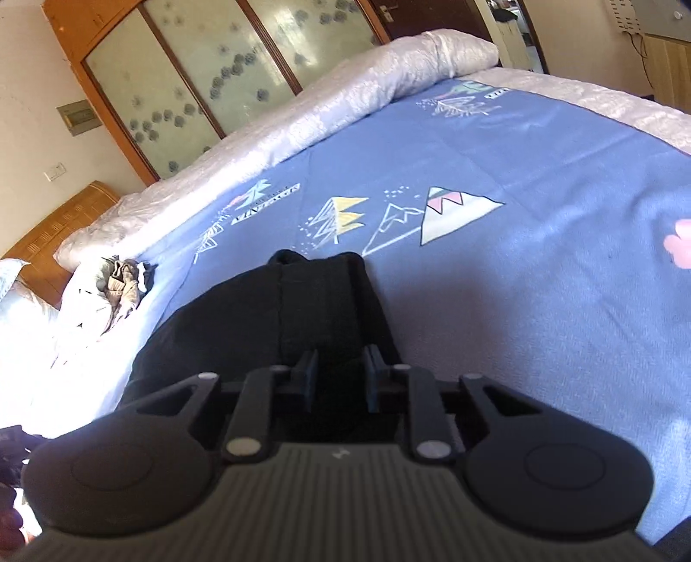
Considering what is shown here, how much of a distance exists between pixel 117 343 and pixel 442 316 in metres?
0.60

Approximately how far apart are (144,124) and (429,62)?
2166 mm

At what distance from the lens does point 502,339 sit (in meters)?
0.17

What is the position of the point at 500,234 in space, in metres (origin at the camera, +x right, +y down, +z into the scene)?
(0.130, -0.039, 0.239)

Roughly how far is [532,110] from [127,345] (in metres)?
0.79

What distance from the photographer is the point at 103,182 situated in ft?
5.41

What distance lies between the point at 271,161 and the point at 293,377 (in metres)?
0.83

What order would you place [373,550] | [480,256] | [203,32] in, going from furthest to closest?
[203,32] > [480,256] > [373,550]

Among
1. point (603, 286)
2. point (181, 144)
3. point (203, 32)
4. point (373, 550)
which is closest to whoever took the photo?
point (373, 550)

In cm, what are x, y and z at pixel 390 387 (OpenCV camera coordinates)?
(1.4, 3.2, 9.3)

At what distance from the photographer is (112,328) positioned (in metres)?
0.56

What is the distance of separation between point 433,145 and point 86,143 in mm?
2351

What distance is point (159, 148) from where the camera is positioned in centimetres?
199.1

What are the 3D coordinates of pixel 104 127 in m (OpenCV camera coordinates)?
(-1.840, -1.196, 1.750)

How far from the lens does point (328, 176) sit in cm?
56.2

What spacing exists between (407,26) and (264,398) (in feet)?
8.21

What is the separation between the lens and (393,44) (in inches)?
28.31

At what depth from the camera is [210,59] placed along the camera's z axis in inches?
65.31

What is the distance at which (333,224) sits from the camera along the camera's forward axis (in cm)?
40.6

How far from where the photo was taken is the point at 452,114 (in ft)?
1.70

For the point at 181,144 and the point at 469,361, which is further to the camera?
the point at 181,144

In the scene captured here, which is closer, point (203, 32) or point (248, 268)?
point (248, 268)

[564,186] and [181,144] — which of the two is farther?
[181,144]
